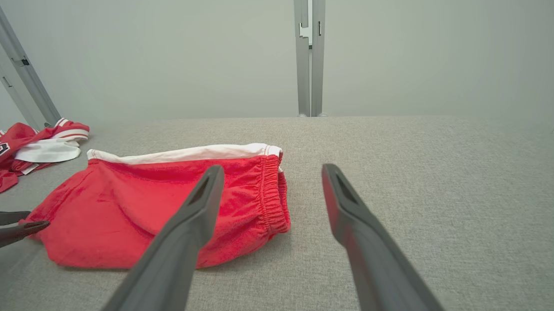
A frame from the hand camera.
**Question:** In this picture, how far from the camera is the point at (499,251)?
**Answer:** Roughly 22.5 centimetres

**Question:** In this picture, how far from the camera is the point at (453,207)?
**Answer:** Roughly 26.9 centimetres

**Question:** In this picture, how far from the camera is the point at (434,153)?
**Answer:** Roughly 34.9 centimetres

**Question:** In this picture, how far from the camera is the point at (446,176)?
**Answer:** Roughly 30.8 centimetres

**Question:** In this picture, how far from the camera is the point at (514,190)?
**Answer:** Roughly 28.5 centimetres

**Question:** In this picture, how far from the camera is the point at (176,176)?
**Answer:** Roughly 30.7 centimetres

